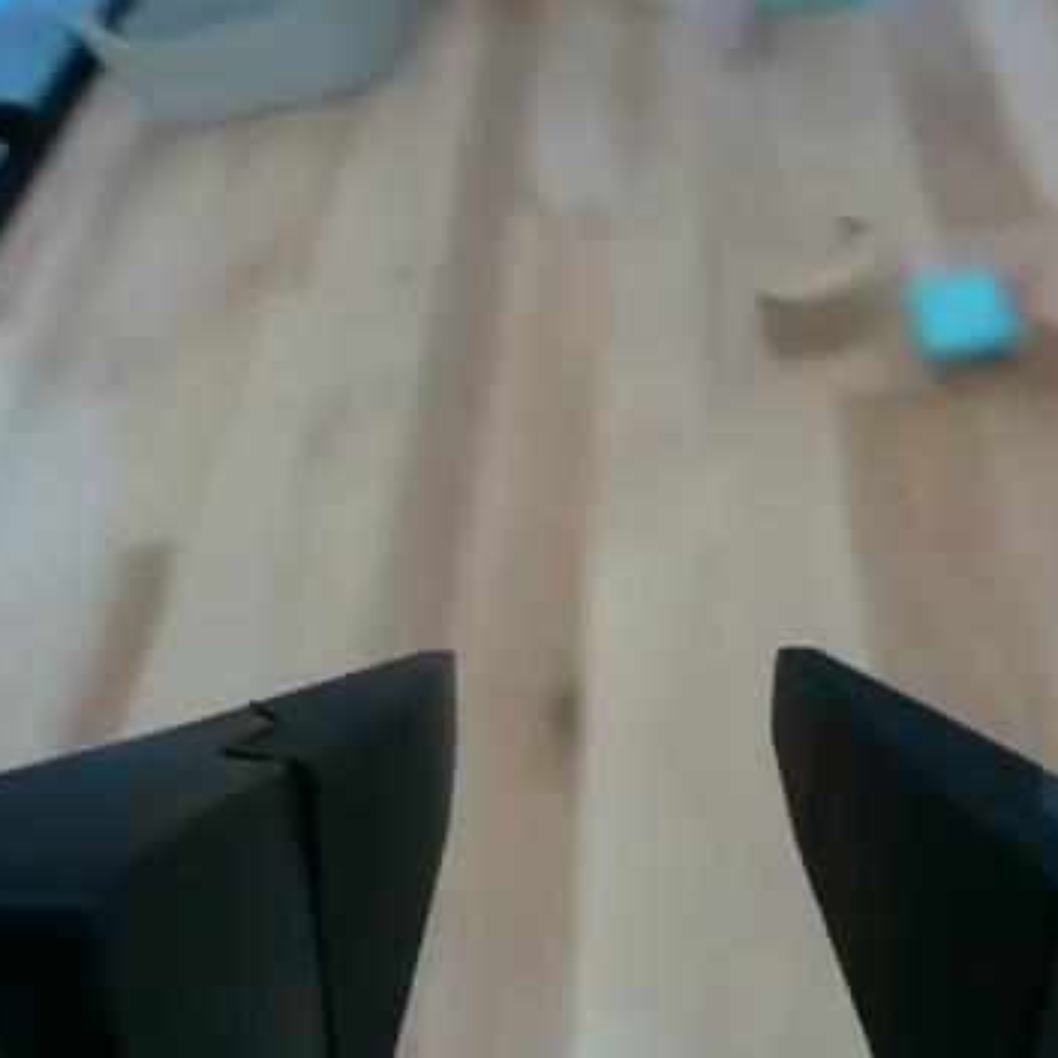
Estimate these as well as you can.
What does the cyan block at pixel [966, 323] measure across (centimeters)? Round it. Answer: ~4cm.
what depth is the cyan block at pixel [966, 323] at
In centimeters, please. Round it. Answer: ~34cm.
